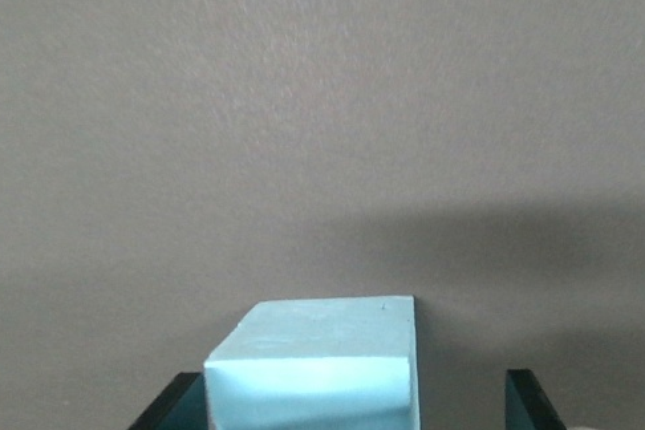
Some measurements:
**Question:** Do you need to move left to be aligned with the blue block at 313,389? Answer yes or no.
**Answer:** Yes.

